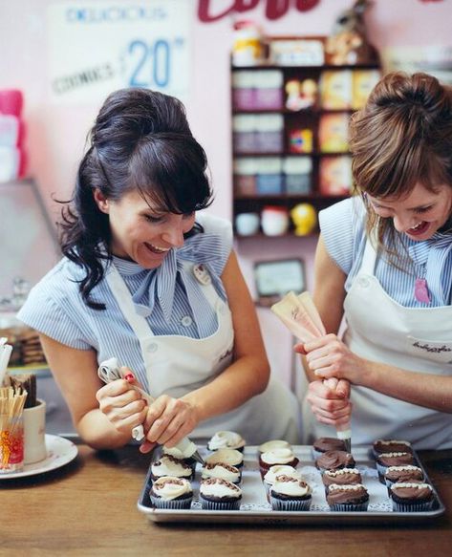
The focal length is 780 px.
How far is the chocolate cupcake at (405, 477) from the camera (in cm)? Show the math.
Opposite edges: (384, 479), (423, 471)
True span ≈ 8.6 cm
Apparent span = √((423 - 384)² + (479 - 471)²) = 40 px
Distance = focal length × true span / apparent span = 780 × 8.6 / 40 = 167.7 cm
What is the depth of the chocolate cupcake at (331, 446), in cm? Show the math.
Opposite edges: (312, 451), (345, 443)
True span ≈ 8.1 cm
Apparent span = √((345 - 312)² + (451 - 443)²) = 34 px
Distance = focal length × true span / apparent span = 780 × 8.1 / 34 = 185.8 cm
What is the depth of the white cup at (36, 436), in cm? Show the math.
Opposite edges: (37, 401), (38, 462)
True span ≈ 14.5 cm
Apparent span = √((38 - 37)² + (462 - 401)²) = 61 px
Distance = focal length × true span / apparent span = 780 × 14.5 / 61 = 185.4 cm
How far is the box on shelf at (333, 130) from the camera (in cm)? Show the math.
Opposite edges: (333, 112), (333, 153)
True span ≈ 25.0 cm
Apparent span = 153 - 112 = 41 px
Distance = focal length × true span / apparent span = 780 × 25.0 / 41 = 475.6 cm
